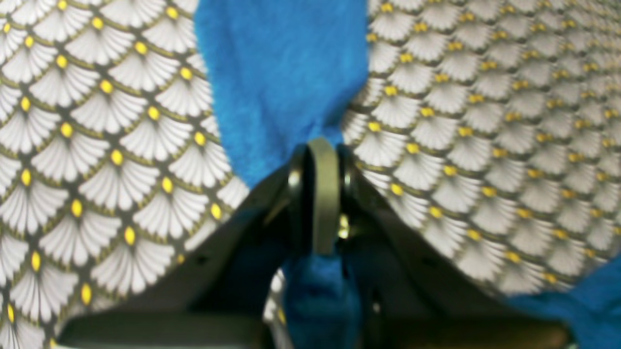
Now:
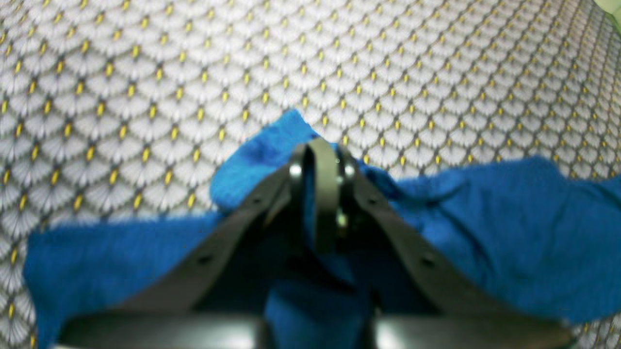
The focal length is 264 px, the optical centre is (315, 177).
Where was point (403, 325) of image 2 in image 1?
on the gripper
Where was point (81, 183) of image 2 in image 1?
out of view
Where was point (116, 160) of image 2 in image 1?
out of view
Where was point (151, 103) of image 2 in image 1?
out of view
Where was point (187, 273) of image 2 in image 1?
on the gripper
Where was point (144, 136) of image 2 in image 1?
out of view
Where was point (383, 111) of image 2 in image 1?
hidden
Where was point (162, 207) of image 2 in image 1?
out of view
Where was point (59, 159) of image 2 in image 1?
out of view
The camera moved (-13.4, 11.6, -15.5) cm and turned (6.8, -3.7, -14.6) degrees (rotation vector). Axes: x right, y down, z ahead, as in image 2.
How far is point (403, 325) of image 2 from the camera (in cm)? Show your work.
Same point in image 1: it moves with the camera, so can't triangulate
Depth by eye ≈ 4.0 cm
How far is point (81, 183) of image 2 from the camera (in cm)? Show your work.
Same point in image 1: out of view, so can't triangulate
Depth by eye ≈ 20.2 cm
